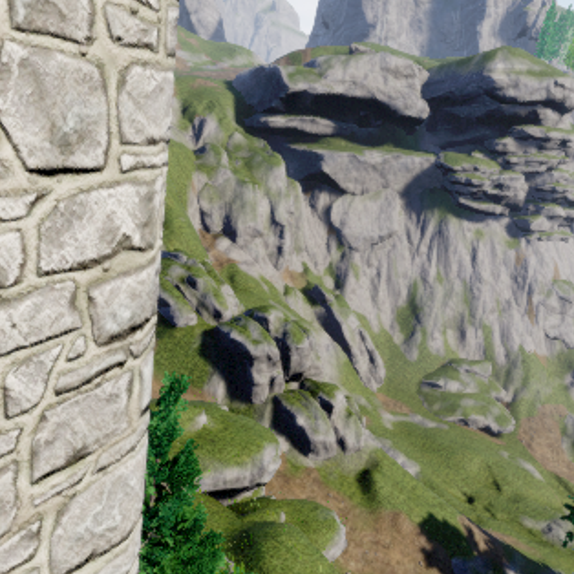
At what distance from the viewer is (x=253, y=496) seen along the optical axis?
3509 cm

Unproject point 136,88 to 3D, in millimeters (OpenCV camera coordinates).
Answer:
(-992, -1372, 4071)

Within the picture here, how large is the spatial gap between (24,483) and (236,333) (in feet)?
132

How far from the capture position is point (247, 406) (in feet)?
145

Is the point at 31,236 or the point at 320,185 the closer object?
the point at 31,236

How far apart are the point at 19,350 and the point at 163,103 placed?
6.23 ft

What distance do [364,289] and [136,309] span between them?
234ft

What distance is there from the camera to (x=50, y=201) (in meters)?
3.79

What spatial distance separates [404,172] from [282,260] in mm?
22395

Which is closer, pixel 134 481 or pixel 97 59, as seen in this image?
pixel 97 59

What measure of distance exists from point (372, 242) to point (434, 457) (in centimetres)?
2914

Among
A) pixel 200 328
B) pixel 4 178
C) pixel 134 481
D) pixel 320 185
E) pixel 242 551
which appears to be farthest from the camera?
pixel 320 185

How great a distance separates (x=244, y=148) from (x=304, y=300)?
2134 cm

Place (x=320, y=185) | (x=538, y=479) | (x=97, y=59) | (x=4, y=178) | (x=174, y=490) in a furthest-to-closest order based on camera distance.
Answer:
(x=320, y=185)
(x=538, y=479)
(x=174, y=490)
(x=97, y=59)
(x=4, y=178)

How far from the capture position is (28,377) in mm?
4071

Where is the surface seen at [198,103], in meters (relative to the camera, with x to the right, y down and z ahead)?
(-11.00, -24.24, 76.63)

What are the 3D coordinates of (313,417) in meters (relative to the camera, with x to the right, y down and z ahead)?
(2.27, 8.87, 42.80)

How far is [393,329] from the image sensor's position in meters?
75.0

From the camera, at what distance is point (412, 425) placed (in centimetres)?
6352

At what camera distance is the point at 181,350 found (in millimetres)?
46140

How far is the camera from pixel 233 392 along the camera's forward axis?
4475 centimetres

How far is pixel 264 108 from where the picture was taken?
76392mm

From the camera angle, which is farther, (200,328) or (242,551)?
(200,328)
